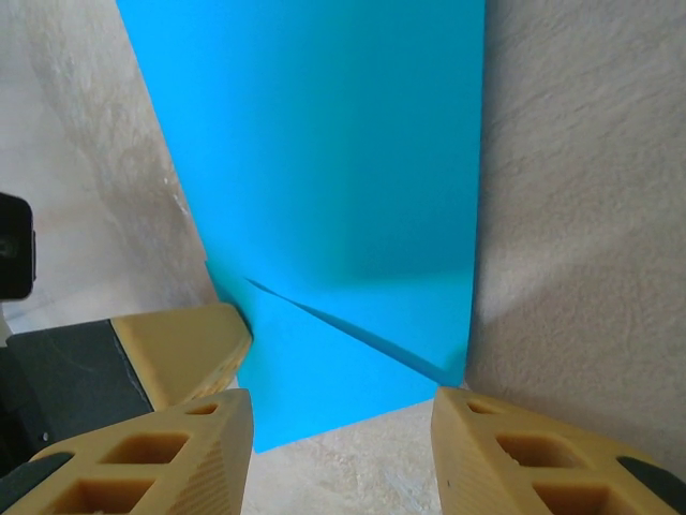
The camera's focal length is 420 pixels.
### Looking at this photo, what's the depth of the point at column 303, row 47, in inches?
3.5 inches.

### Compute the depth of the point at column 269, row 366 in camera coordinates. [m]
0.154 meters.

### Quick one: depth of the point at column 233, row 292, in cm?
15.0 centimeters.

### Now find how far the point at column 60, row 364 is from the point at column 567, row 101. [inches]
5.8 inches.

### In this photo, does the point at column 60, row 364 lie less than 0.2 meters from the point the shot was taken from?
Yes.

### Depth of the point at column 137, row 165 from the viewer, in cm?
16.3 centimeters.

